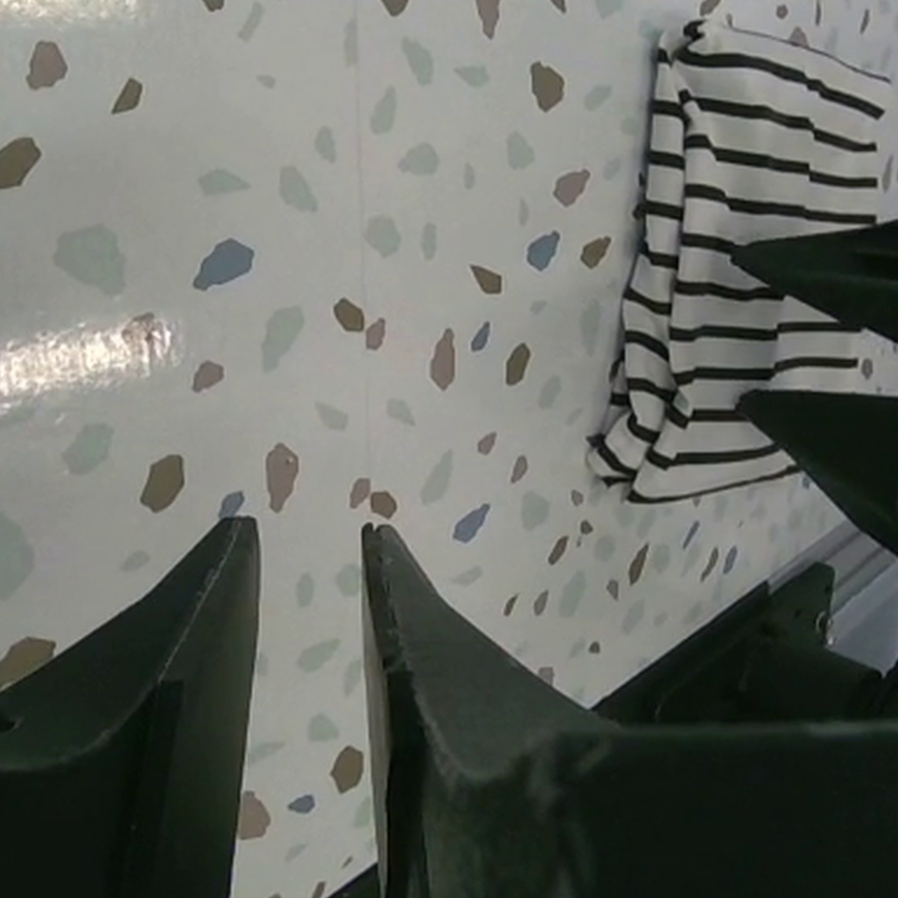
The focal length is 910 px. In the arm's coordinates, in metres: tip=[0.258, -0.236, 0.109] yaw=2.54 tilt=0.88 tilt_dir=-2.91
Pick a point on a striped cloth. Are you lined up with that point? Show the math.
Striped cloth: pixel (766, 122)
Where the gripper would land if lowered straight down: (65, 411)
Offset right in the picture ≈ 0.291 m
Offset up in the picture ≈ 0.078 m
Picture right, in the arm's axes = (cos(yaw), sin(yaw)) = (cos(2.54), sin(2.54)) = (-0.824, 0.566)
Picture up, in the arm's axes = (-sin(yaw), cos(yaw)) = (-0.566, -0.824)
Move = offset right × picture right + offset up × picture up = 0.291 × (-0.824, 0.566) + 0.078 × (-0.566, -0.824) = (-0.284, 0.100) m
New position = tip + move = (0.258, -0.236) + (-0.284, 0.100) = (-0.026, -0.136) m
Length of the move = √((-0.284)² + 0.100²) = 0.301 m
Lined up (within 0.02 m)? 0.301 ≥ 0.02, so no
